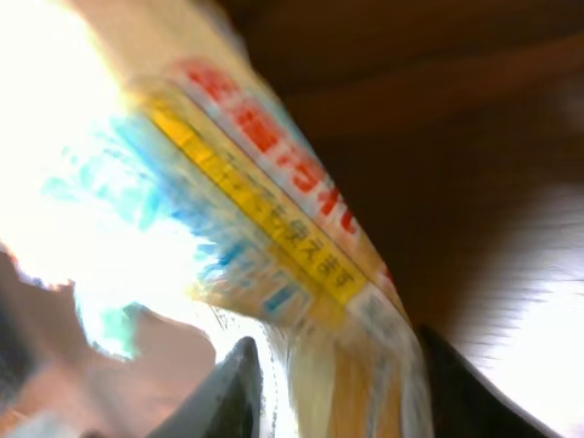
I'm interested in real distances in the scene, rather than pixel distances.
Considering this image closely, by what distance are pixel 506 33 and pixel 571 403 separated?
0.370 feet

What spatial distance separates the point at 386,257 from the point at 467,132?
0.053 metres

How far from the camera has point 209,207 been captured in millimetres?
96

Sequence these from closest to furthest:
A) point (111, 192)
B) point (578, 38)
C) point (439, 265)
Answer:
point (578, 38), point (111, 192), point (439, 265)

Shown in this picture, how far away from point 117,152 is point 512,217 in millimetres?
104

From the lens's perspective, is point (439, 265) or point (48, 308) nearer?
point (439, 265)

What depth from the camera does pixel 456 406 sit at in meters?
0.059

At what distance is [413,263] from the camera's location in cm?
13.2

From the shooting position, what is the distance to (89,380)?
1.657ft

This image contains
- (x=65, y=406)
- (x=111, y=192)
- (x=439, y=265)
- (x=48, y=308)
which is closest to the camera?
(x=111, y=192)

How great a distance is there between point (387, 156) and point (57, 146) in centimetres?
9.0

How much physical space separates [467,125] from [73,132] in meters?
0.101

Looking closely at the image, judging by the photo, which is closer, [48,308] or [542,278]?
[542,278]

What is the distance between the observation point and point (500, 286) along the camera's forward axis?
0.379 ft

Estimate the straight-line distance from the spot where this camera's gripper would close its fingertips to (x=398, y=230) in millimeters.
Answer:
55

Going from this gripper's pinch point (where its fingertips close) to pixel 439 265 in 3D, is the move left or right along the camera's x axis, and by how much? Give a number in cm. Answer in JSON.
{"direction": "right", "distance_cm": 4.1}

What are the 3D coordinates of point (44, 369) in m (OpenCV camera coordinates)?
(-0.392, 0.239, 0.658)

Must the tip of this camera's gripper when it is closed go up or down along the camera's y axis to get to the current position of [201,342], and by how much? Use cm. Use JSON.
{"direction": "down", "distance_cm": 4.5}

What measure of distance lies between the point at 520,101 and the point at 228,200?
0.075 meters

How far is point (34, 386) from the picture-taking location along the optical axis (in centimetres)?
66.7

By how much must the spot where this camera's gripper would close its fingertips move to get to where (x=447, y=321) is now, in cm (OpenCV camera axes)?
(4.6, 0.1, 3.8)

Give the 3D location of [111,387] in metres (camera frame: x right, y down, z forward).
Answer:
(-0.200, 0.187, 0.454)

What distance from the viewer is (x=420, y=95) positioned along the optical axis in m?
0.107

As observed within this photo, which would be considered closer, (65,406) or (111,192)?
(111,192)

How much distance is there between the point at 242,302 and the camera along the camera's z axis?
3.66 inches

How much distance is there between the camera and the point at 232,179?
97 millimetres

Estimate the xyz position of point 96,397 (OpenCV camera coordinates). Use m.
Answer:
(-0.249, 0.228, 0.524)
